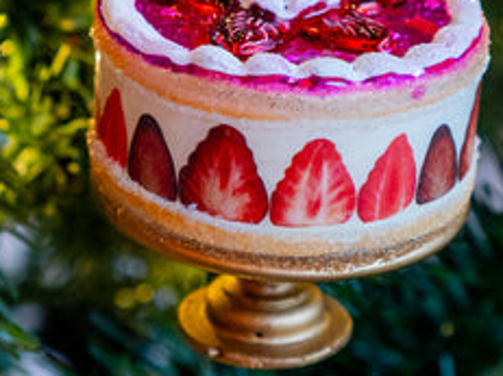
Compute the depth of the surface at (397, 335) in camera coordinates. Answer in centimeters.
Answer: The camera is 42.5 centimeters from the surface at (397, 335).
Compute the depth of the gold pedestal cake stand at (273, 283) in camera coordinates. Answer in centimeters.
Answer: The camera is 33.4 centimeters from the gold pedestal cake stand at (273, 283).
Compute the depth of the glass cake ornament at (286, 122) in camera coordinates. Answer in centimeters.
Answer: The camera is 29.7 centimeters from the glass cake ornament at (286, 122).
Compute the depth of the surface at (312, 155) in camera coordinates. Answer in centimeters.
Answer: The camera is 30.0 centimeters from the surface at (312, 155).
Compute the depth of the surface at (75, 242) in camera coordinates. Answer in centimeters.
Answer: The camera is 42.7 centimeters from the surface at (75, 242).
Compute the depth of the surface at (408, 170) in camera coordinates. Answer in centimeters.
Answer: The camera is 30.8 centimeters from the surface at (408, 170).
